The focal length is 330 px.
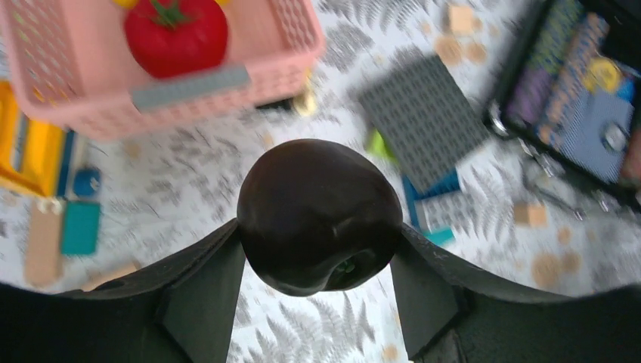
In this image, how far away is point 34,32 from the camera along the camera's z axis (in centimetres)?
23.8

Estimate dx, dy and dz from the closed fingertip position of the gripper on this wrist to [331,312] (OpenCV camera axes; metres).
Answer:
(0.013, 0.126, 0.218)

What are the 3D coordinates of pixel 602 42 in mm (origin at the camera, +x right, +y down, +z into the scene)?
(370, -188, 425)

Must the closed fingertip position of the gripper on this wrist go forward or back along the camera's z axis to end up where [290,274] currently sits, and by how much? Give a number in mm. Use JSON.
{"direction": "back", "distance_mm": 33}

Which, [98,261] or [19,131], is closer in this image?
[19,131]

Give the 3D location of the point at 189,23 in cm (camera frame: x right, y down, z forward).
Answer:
(-10.2, -12.4, 24.8)

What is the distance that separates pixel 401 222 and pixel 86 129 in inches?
9.68

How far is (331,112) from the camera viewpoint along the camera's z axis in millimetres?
376

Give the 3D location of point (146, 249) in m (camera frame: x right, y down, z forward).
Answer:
(-0.180, 0.066, 0.330)

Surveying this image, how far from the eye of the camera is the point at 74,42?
0.29 metres

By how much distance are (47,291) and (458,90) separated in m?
0.49

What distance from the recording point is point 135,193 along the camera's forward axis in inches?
13.01

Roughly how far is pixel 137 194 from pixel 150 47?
6.08 inches

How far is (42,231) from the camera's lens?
0.982 feet

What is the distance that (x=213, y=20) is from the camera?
0.26 meters

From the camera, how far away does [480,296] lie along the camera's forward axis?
6.3 centimetres

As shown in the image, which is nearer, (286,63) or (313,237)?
(313,237)

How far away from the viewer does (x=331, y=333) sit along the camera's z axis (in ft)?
1.20

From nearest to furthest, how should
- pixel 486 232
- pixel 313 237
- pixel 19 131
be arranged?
pixel 313 237 → pixel 19 131 → pixel 486 232

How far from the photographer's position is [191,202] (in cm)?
34.1

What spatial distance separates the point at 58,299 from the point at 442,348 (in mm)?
80

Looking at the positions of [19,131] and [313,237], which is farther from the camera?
[19,131]

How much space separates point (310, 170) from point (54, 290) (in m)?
0.34

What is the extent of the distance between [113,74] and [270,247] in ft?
0.93

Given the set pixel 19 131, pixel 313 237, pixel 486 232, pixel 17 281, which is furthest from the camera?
pixel 486 232

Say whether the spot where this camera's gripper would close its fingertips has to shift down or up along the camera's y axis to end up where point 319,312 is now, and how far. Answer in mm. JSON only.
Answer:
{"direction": "down", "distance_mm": 125}

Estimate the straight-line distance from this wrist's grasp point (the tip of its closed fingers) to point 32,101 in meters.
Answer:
0.21
